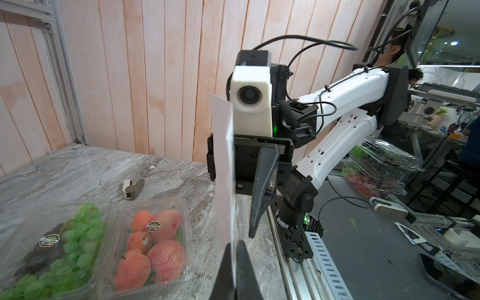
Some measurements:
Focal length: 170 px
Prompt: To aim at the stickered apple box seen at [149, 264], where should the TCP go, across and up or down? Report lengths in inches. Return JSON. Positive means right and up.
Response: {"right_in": -5.3, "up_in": -6.9}

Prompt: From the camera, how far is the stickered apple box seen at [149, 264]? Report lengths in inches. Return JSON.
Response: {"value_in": 10.3}

